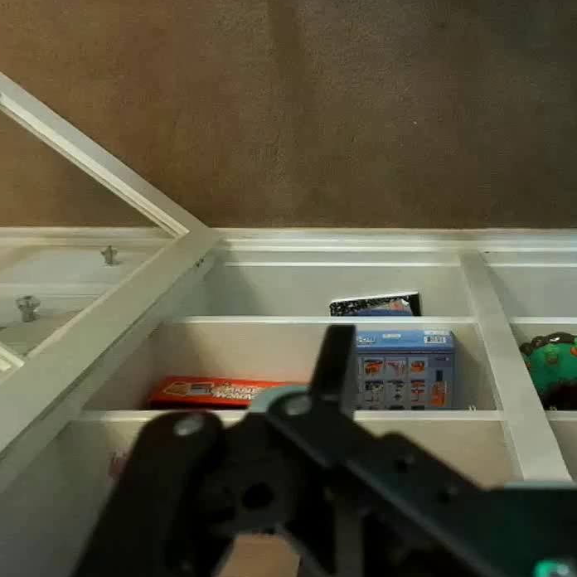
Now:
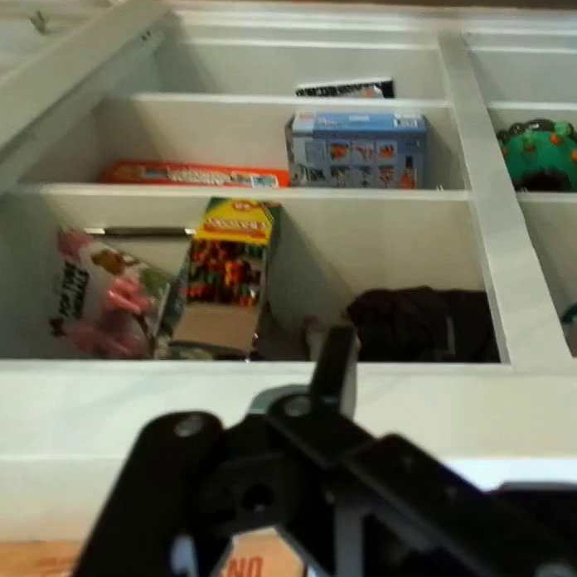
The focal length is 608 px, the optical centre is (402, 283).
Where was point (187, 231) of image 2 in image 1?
hidden
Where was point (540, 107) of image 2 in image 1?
[559, 321]
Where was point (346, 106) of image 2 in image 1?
[380, 324]
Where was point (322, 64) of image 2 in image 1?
[354, 281]
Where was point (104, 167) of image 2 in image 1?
[153, 384]
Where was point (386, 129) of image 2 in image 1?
[417, 346]
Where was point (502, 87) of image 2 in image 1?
[522, 302]
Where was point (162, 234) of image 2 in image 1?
hidden
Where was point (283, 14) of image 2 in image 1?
[319, 239]
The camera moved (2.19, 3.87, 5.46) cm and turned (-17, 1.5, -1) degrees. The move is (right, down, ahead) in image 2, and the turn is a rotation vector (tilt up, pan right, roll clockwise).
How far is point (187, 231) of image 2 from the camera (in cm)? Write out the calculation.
Same point in image 1: hidden, so can't triangulate
Depth ≈ 68.1 cm
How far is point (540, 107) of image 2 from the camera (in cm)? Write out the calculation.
Same point in image 1: (559, 321)
Lens distortion: small
Without the rotation = (559, 321) rotated by (17, -1.5, 1) degrees = (547, 141)
Parallax in y = 141 - 107 = 34 px
Pixels from centre = 141 - 283 = -142 px
Depth = (focal length * move down - pixels from centre * move ahead) / parallax = (608 * 3.87 - (-142) * 5.46) / 34 = (2352.96 - (-775.32)) / 34 = 3128.28 / 34 = 92.0 cm
